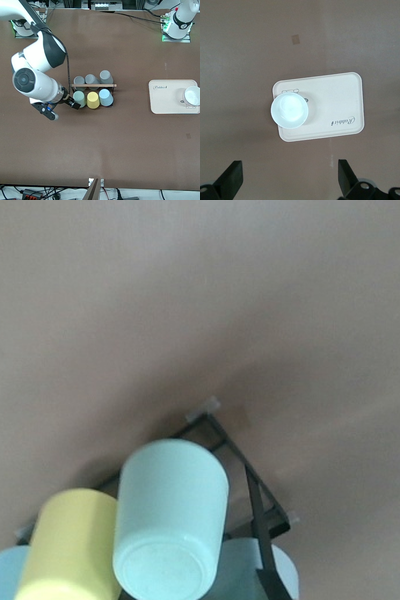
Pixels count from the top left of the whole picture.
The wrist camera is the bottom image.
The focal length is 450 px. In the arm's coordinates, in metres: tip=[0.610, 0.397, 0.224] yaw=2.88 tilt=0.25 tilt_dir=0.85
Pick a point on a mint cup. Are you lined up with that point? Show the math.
Mint cup: at (169, 523)
Going straight down, the gripper lands at: (157, 443)
Error right in the picture: about 0.012 m
Error up in the picture: about -0.024 m
Picture right, in the arm's axes = (cos(yaw), sin(yaw)) = (cos(2.88), sin(2.88)) = (-0.966, 0.259)
Picture up, in the arm's axes = (-sin(yaw), cos(yaw)) = (-0.259, -0.966)
Move = error right * picture right + error up * picture up = 0.012 * (-0.966, 0.259) + (-0.024) * (-0.259, -0.966) = (-0.005, 0.026) m
Goal = tip + move = (0.610, 0.397) + (-0.005, 0.026) = (0.605, 0.423) m
Length of the move = sqrt((-0.005)^2 + 0.026^2) = 0.026 m
Lined up (within 0.02 m)? 0.026 >= 0.02, so no
